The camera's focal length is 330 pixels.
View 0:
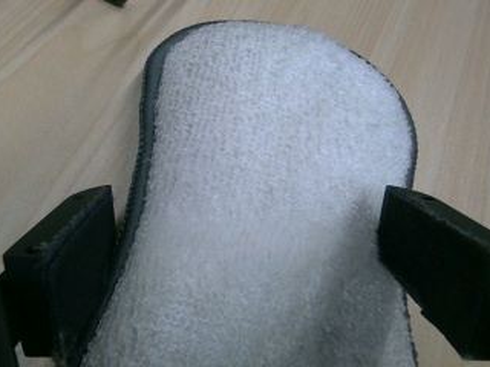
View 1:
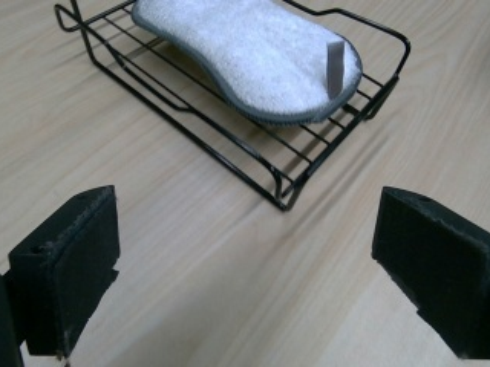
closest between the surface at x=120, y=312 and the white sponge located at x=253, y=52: the surface at x=120, y=312
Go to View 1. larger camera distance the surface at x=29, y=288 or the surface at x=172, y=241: the surface at x=172, y=241
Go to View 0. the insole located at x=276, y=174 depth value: 9.6 centimetres
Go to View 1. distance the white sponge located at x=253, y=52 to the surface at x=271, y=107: 4.0 centimetres
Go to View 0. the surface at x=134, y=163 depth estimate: 10.8 centimetres
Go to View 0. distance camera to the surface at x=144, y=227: 8.4 centimetres
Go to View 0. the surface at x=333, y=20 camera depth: 15.6 centimetres
